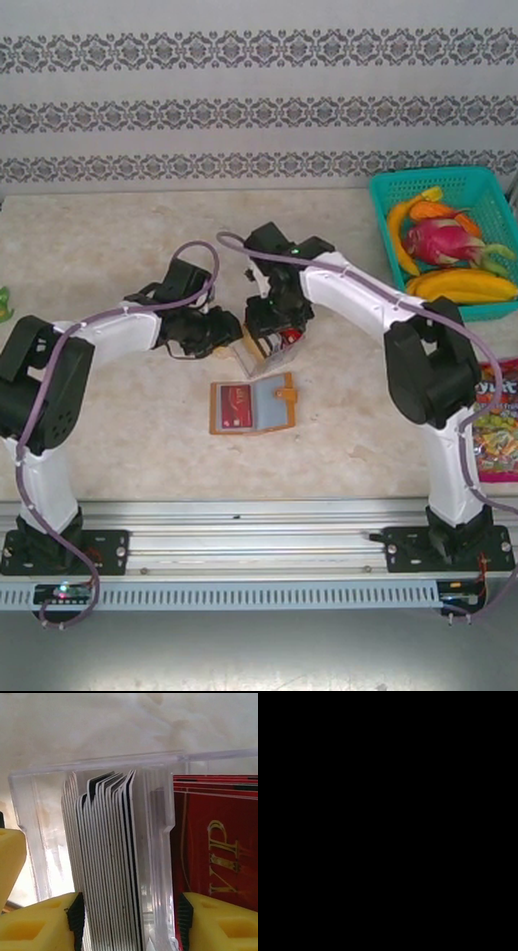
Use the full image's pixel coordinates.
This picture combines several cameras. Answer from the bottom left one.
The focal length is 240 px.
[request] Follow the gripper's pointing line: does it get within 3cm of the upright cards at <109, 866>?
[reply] Yes
